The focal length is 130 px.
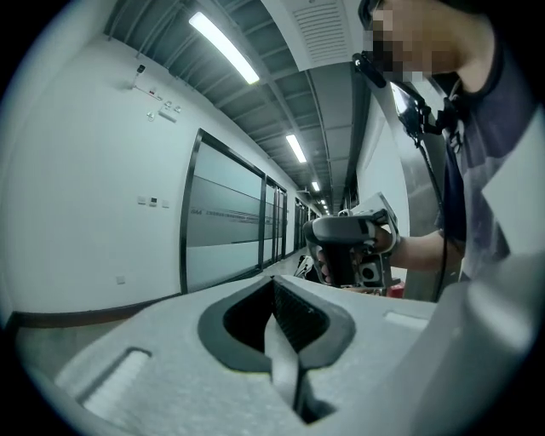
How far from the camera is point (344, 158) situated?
3.125 meters

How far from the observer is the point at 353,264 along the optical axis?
0.564ft

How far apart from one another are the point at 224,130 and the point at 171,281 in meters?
2.809

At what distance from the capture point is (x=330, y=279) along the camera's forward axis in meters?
0.173

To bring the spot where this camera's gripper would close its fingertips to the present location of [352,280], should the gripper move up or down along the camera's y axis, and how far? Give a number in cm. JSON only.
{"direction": "down", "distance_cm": 5.0}

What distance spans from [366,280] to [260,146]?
12.929 feet

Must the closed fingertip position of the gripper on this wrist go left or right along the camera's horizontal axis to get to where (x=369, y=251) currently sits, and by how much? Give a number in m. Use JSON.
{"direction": "right", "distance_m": 0.141}

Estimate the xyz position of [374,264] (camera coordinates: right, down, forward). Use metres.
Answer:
(0.155, 0.077, 0.160)

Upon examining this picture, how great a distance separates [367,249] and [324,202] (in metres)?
5.552

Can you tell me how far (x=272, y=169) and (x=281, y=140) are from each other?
1090 millimetres

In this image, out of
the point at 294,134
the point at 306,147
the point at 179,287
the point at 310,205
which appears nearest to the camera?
the point at 179,287

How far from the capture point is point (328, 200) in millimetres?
5379

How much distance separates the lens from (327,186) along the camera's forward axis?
5239 mm

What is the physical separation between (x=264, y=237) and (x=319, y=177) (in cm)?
342.8

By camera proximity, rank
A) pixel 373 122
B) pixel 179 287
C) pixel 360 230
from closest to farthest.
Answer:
1. pixel 360 230
2. pixel 179 287
3. pixel 373 122

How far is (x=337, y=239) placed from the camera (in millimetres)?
146

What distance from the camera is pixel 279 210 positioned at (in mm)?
4339

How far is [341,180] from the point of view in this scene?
4532 mm

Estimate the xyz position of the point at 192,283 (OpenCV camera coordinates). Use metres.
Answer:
(-1.214, 1.061, 1.622)

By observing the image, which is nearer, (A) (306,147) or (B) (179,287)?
(B) (179,287)

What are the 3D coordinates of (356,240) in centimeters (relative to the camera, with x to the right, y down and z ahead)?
(10.8, 3.4, 14.8)

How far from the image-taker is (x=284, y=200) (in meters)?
4.628

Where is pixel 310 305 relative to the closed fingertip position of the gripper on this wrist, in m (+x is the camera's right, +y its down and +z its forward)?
(0.014, 0.001, -0.045)

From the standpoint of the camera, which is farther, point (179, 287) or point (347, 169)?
point (347, 169)

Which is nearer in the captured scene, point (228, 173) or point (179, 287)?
point (179, 287)

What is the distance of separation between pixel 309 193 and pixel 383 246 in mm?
5548

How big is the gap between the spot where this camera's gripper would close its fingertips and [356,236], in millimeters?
110
